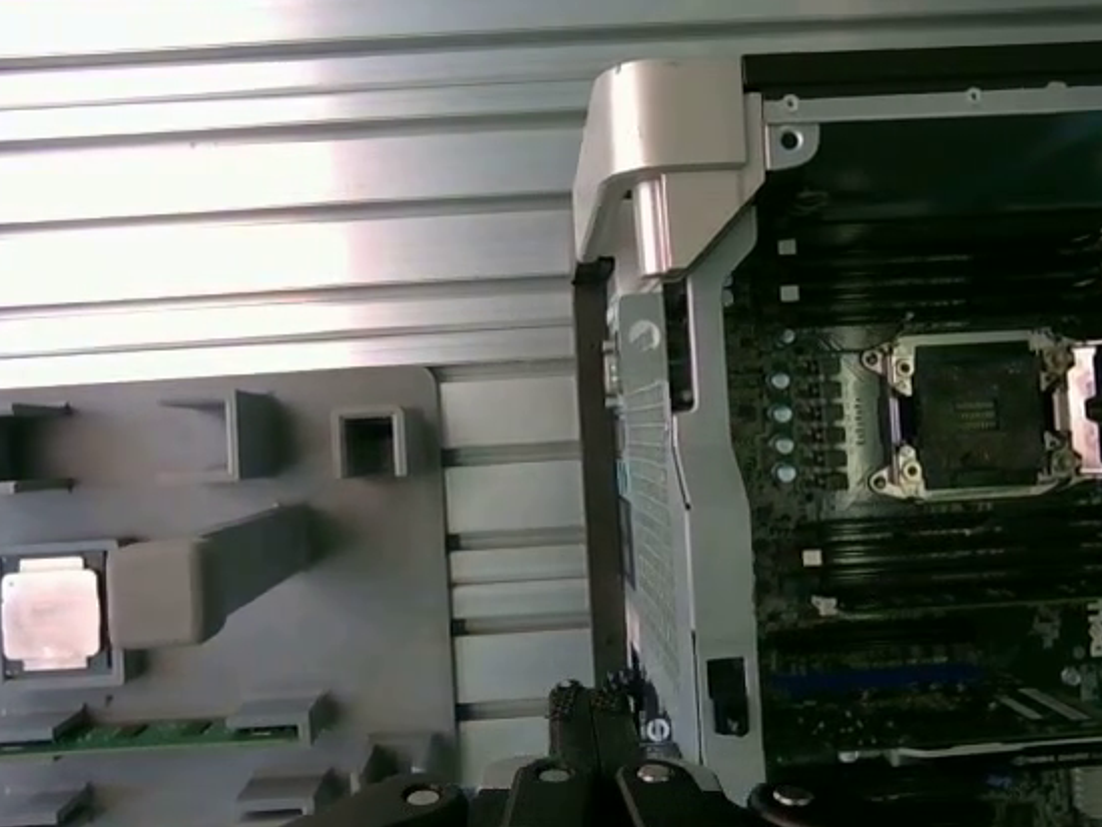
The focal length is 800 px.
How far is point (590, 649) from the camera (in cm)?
37.3
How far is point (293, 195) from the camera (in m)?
0.377
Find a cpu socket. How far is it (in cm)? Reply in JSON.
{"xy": [972, 429], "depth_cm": 35.8}
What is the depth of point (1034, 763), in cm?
28.7
